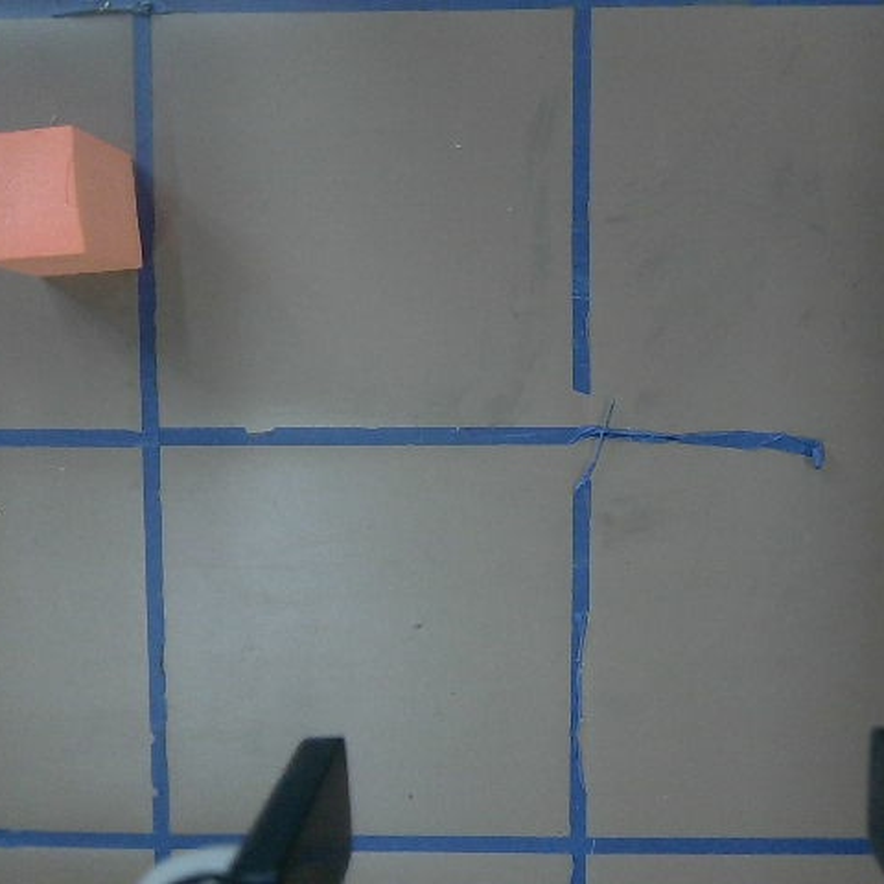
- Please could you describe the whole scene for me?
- A flat grey-brown surface is marked with strips of blue tape forming a grid, some of it torn or peeling. An orange block sits at the upper left, partly cut off by the edge of the photo. Dark gripper fingers show near the bottom and at the right edge.
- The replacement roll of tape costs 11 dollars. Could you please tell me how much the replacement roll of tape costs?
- 11 dollars
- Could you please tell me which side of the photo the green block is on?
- The block is orange, on the left.
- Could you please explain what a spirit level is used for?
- A spirit level is used to check whether a surface is perfectly horizontal or vertical.
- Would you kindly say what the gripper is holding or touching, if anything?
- The gripper doesn't appear to be holding or touching any object.
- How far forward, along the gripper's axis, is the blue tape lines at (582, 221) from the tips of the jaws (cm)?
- 33.0 cm.
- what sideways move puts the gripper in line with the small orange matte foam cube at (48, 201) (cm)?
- 25.6 cm left.
